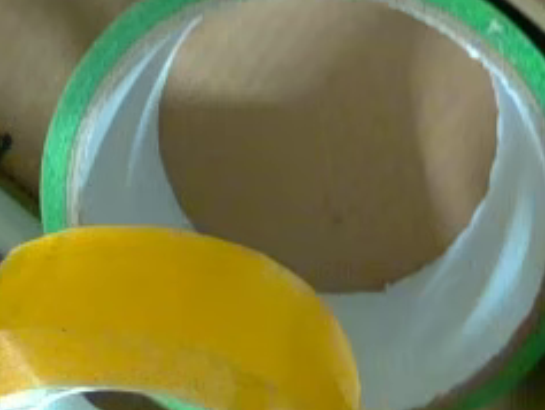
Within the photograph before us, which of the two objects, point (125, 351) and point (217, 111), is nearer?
point (125, 351)

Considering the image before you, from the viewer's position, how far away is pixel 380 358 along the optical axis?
0.160 meters

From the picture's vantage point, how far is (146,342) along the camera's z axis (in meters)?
0.090

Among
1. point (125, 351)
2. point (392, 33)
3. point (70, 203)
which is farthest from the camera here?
point (392, 33)

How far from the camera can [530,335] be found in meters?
0.130

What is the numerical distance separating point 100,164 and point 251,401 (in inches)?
2.70

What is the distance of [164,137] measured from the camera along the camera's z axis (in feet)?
0.571

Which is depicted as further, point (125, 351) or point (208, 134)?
point (208, 134)

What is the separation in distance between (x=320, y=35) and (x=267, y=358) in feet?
0.292

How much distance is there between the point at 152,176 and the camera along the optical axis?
0.565 ft

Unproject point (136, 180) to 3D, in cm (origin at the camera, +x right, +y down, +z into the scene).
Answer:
(-3.0, -0.5, 16.6)

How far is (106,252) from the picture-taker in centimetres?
9.9

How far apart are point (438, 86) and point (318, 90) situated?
0.026m

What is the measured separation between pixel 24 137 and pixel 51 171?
5.0cm

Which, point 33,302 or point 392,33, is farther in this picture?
point 392,33

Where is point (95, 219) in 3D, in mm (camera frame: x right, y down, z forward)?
(-34, 3, 145)

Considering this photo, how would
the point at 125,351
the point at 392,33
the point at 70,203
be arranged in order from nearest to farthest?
1. the point at 125,351
2. the point at 70,203
3. the point at 392,33

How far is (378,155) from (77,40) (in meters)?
0.072

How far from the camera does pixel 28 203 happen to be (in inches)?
6.82

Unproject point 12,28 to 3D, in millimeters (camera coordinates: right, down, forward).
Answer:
(-58, -39, 168)

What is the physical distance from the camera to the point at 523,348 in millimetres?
131

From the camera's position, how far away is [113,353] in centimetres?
9.1

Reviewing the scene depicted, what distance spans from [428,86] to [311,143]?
29 millimetres
